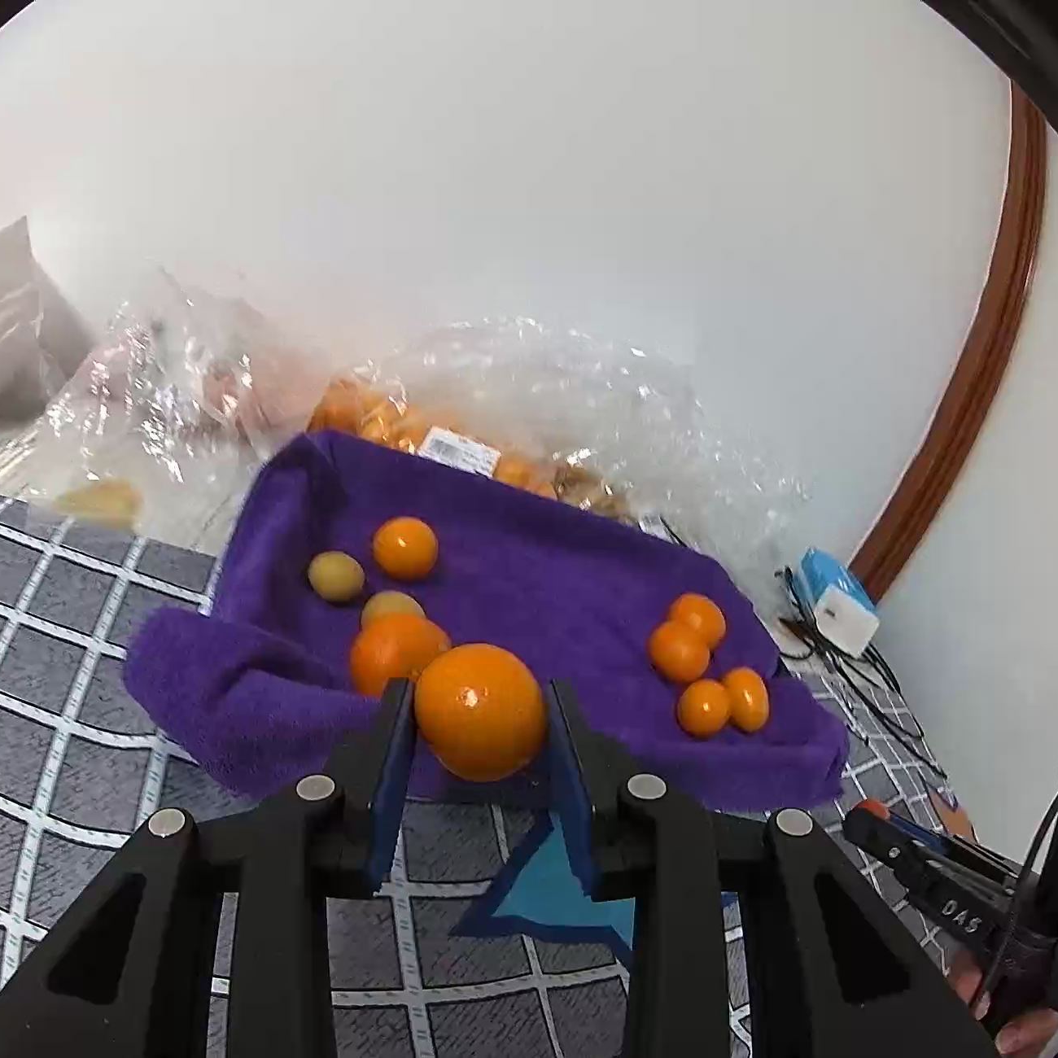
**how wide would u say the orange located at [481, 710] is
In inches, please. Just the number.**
1.1

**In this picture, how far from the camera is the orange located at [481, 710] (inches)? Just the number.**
4.1

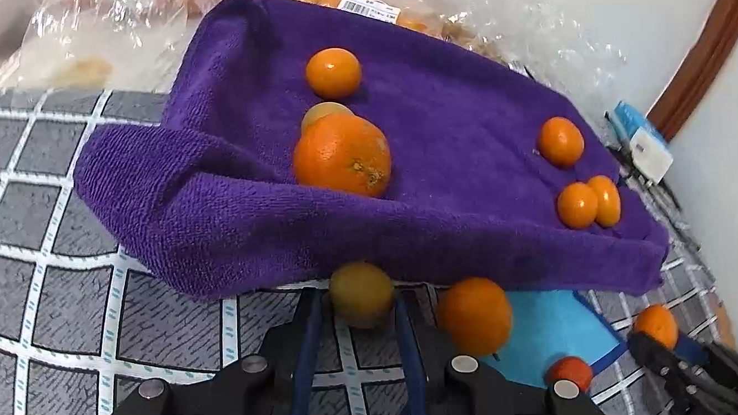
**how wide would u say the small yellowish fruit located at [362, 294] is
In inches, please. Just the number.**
0.9

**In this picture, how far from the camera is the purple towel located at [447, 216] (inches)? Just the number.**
4.8

